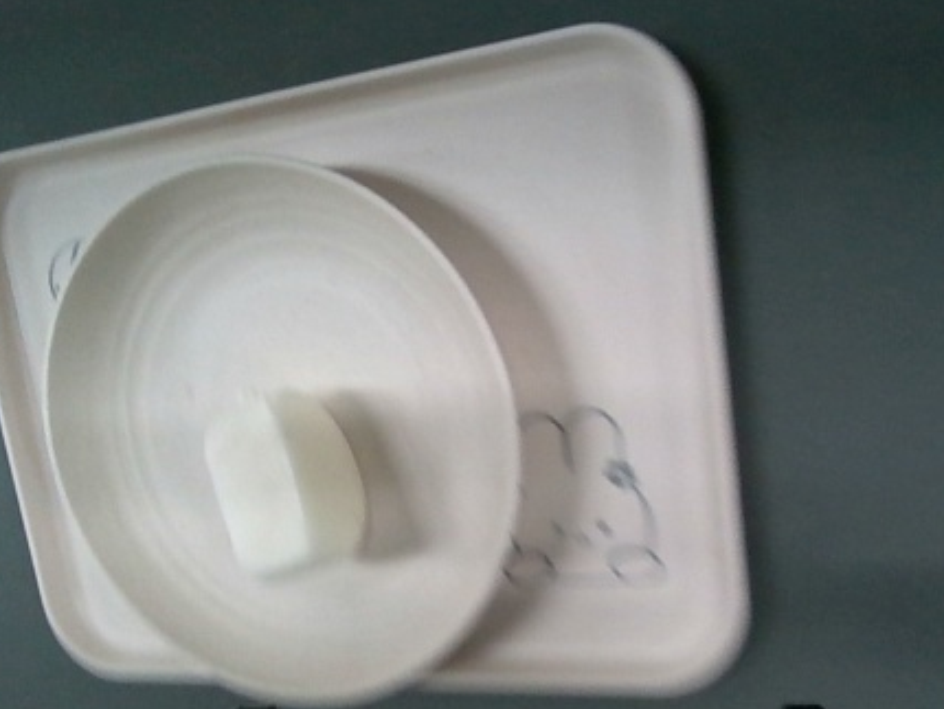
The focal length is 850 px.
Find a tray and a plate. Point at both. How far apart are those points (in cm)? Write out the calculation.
Tray: pixel (547, 152), depth ≈ 27.7 cm
Plate: pixel (260, 277), depth ≈ 31.0 cm
Offset across the image ≈ 11.1 cm
Depth offset = 31.0 - 27.7 = 3.3 cm
Straight-line distance = √(offset across the image² + depth offset²) = √(11.1² + 3.3²) = 11.6 cm
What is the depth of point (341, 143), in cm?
29.7
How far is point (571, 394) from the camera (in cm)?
28.9
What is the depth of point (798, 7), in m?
0.251
